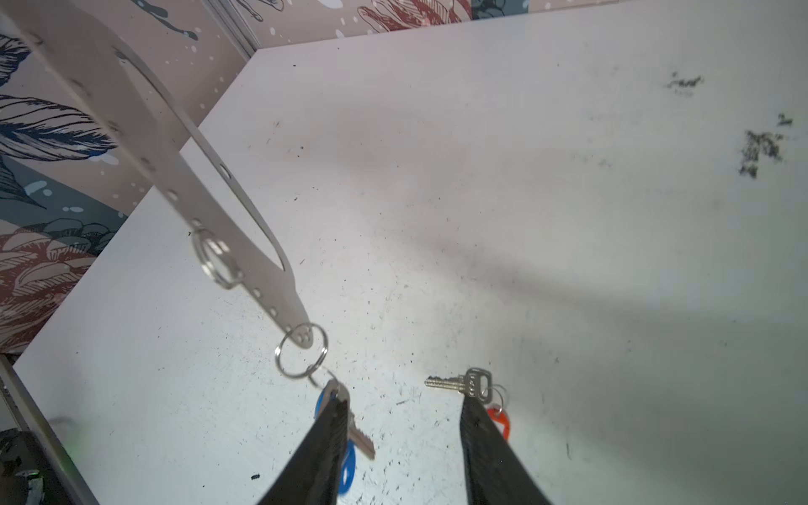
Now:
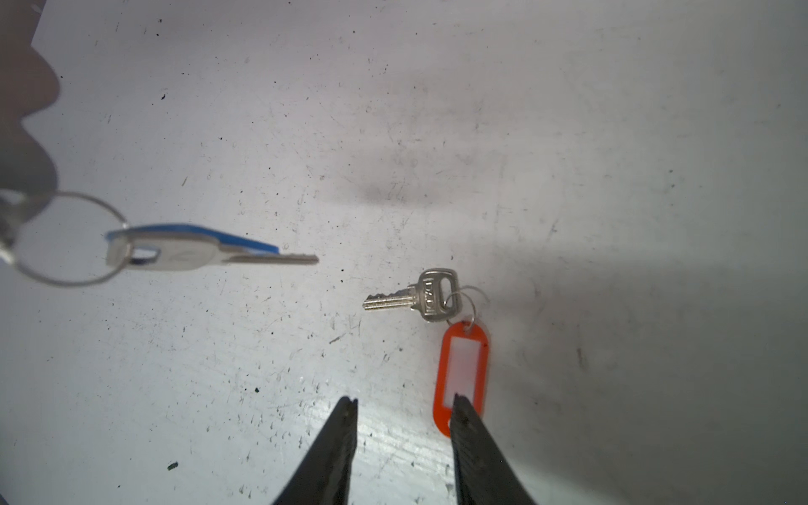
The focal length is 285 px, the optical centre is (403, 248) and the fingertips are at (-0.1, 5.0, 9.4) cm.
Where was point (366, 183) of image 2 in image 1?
[436, 299]
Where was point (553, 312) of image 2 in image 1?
[553, 415]
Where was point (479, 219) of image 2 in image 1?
[509, 341]
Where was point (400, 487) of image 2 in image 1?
out of view
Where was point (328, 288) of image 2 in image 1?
[400, 364]
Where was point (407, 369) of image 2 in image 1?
[451, 435]
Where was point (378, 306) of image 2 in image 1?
[435, 385]
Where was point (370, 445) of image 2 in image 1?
[418, 486]
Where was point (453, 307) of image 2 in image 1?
[487, 397]
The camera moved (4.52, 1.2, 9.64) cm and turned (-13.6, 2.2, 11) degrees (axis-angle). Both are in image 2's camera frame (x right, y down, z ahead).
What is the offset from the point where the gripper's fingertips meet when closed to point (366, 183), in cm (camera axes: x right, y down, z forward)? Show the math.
Same point in image 1: (436, 299)
Lens distortion: small
Corrected for the turn = (436, 299) rotated by (13.6, -2.2, -11) degrees = (427, 225)
Disparity in x = 427 − 366 = 61 px
Pixels from centre = 427 − 403 = 24 px
Depth = (focal length × move right − pixels from centre × move ahead) ÷ disparity = (285 × 4.52 − 24 × 9.64) ÷ 61 = (1288.2 − 231.36) ÷ 61 = 1056.84 ÷ 61 = 17.3 cm
Right of the camera ≈ -2.2 cm
Down from the camera ≈ -3.7 cm
From the fingertips = (right, down, depth) − fingertips = (-2.2, -3.7, 17.3) − (-0.1, 5.0, 9.4) = (-2.1, -8.7, 7.9) cm
Between the fingers? no
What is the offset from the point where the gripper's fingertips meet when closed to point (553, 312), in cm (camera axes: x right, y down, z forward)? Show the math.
Same point in image 1: (553, 415)
Lens distortion: small
Corrected for the turn = (553, 415) rotated by (13.6, -2.2, -11) degrees = (547, 306)
Disparity in x = 547 − 553 = -6 px, too small to triangulate
Estimated depth ≈ 12.8 cm
Right of the camera ≈ 6.8 cm
Down from the camera ≈ 2.7 cm
From the fingertips = (right, down, depth) − fingertips = (6.8, 2.7, 12.8) − (-0.1, 5.0, 9.4) = (6.9, -2.3, 3.4) cm
Between the fingers? no
